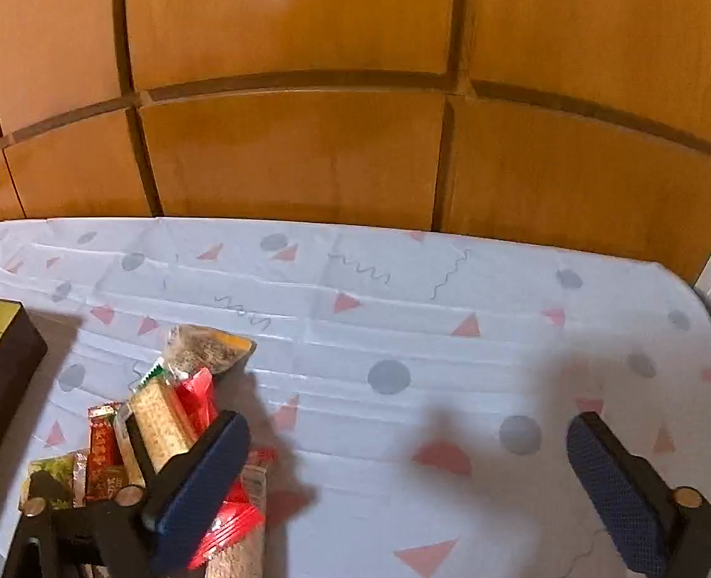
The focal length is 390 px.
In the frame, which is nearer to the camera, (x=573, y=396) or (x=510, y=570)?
(x=510, y=570)

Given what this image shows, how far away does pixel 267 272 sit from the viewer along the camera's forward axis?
370 mm

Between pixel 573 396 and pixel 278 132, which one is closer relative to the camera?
pixel 573 396

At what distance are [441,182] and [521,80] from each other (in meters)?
0.140

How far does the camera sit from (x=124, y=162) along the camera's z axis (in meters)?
0.447

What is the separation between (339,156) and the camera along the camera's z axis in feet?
1.319

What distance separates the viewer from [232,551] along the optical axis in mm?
166

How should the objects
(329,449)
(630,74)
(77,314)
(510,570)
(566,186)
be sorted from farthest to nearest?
(566,186)
(77,314)
(630,74)
(329,449)
(510,570)

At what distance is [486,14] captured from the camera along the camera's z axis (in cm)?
27.4

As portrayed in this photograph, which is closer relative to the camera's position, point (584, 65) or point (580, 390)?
point (580, 390)

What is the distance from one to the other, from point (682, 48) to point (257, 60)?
44.1cm

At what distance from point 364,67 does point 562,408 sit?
0.349 m

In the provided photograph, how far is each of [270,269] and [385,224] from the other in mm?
148

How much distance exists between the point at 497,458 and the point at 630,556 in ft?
0.598

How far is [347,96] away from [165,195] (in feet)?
0.929

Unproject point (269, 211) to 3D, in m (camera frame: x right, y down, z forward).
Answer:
(-0.106, -0.095, 0.463)

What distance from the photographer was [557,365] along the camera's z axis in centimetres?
27.7

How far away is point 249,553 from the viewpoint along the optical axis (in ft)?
0.544

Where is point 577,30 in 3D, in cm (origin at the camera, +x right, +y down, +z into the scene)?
(19.7, -24.7, 25.8)

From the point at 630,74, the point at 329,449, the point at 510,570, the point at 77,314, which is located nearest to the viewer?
the point at 510,570

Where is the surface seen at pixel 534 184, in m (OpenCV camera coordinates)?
(0.191, -0.115, 0.376)

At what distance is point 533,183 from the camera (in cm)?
37.5

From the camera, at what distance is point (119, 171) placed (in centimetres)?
45.7
